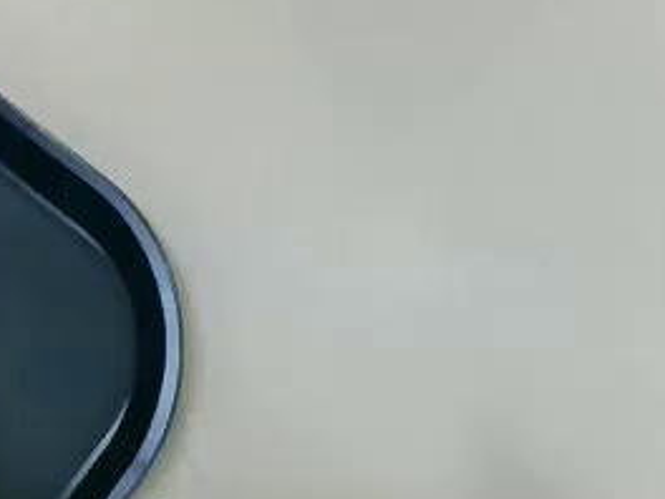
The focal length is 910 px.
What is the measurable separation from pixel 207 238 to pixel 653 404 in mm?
138

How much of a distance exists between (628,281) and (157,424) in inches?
5.56

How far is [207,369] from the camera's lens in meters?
0.25

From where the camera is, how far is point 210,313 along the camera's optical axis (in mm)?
255

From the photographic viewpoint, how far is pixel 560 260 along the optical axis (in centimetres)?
26.1

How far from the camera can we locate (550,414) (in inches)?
9.92

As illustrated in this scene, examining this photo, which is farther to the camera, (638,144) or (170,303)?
(638,144)

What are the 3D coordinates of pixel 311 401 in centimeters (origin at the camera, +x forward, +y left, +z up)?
(25.1, 0.6, -4.2)

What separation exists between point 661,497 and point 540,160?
106 mm

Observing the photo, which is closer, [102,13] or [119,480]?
[119,480]

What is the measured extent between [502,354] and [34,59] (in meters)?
0.17

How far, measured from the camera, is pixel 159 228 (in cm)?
25.9

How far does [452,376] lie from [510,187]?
58 mm

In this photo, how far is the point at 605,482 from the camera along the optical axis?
0.815 feet

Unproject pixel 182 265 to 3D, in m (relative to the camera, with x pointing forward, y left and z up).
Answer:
(0.257, 0.043, -0.004)

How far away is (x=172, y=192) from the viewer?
0.26 metres

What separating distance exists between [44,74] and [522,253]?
0.504ft

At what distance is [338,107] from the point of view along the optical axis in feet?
0.88

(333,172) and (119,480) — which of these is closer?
(119,480)

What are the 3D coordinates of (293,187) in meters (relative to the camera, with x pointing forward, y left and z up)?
(0.263, 0.011, 0.018)

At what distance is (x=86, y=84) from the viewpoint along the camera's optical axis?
268mm
